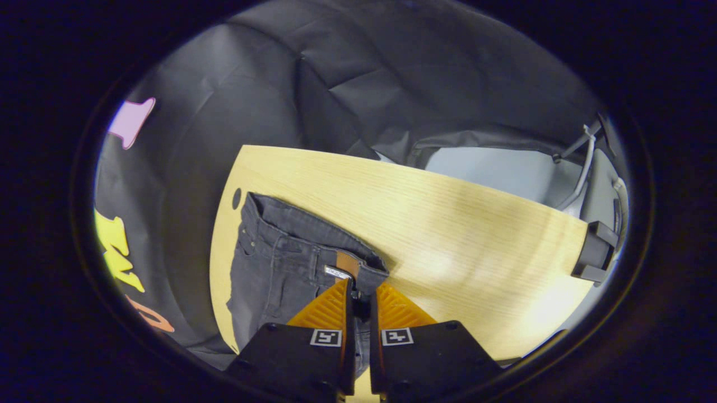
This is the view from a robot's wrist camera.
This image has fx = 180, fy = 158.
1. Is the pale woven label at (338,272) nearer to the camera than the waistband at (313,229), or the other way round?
the pale woven label
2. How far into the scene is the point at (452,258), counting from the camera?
0.149 metres
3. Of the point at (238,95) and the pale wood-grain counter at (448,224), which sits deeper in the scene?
the point at (238,95)
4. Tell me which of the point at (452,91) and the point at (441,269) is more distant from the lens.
the point at (452,91)
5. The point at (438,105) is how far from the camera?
0.628 metres
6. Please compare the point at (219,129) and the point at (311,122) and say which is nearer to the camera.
the point at (219,129)
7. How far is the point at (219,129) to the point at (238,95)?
0.136 metres
